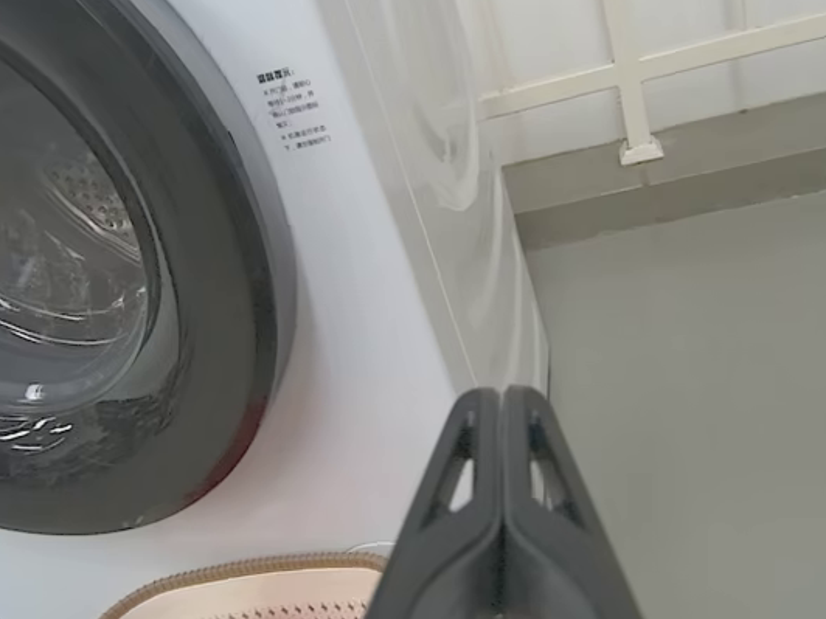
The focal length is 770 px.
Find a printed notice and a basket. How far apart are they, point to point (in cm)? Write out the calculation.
Printed notice: at (294, 106), depth ≈ 43.4 cm
Basket: at (294, 594), depth ≈ 61.0 cm
Offset in the image plane ≈ 35.2 cm
Depth offset = 61.0 - 43.4 = 17.6 cm
Straight-line distance = √(offset in the image plane² + depth offset²) = √(35.2² + 17.6²) = 39.4 cm
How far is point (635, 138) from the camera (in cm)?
123.6
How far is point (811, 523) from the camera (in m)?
0.65
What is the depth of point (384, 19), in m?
0.52
